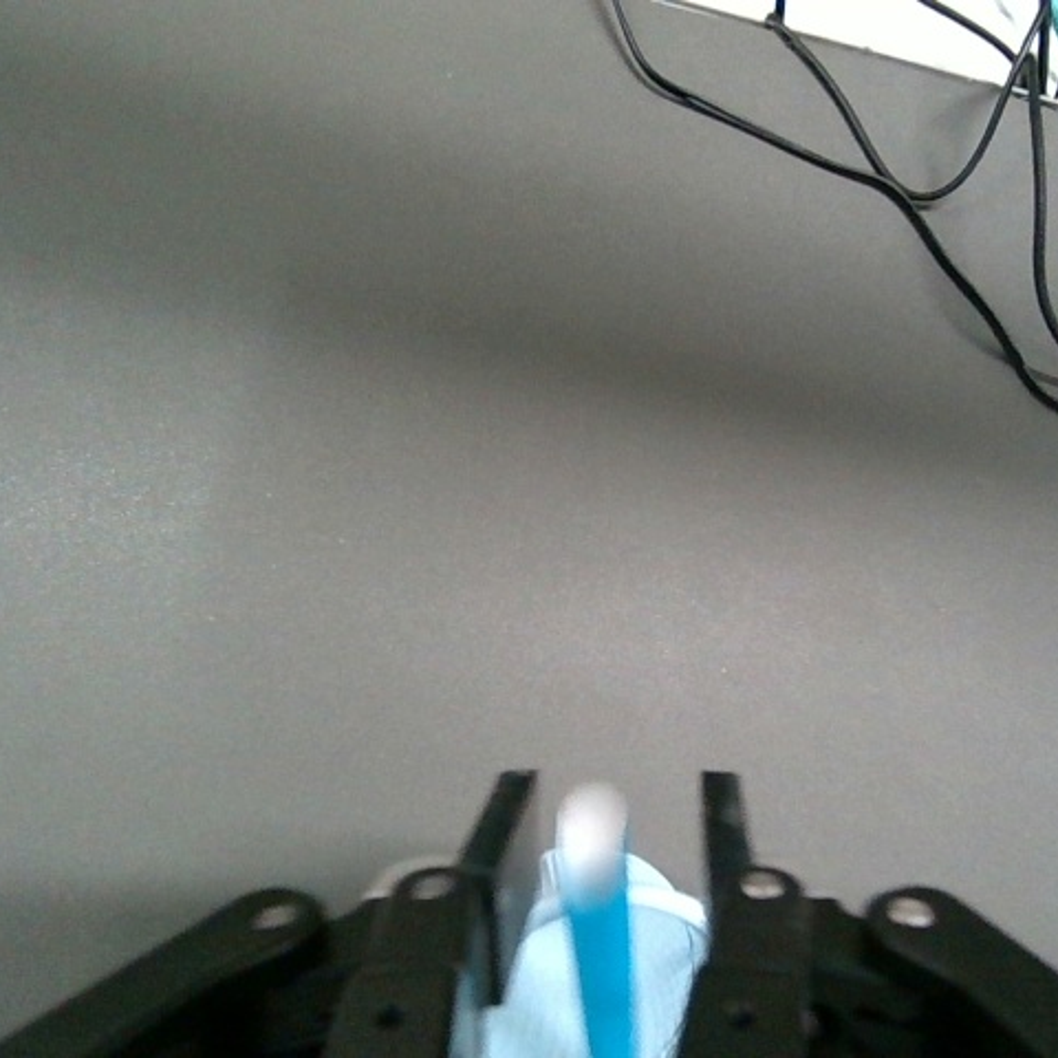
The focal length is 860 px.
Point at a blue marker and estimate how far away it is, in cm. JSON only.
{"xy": [594, 814], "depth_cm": 29.5}
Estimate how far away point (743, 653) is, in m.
0.327
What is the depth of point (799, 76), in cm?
39.3
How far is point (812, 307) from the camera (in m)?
0.366
